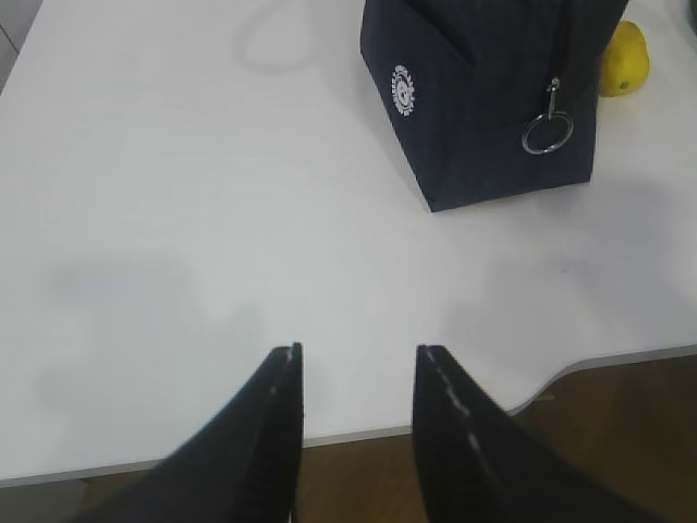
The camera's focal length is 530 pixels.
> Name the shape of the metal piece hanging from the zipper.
a round ring
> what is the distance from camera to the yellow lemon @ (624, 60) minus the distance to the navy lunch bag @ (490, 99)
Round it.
11 centimetres
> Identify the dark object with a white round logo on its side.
a fabric bag
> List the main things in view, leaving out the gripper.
dark bag, yellow fruit, white table
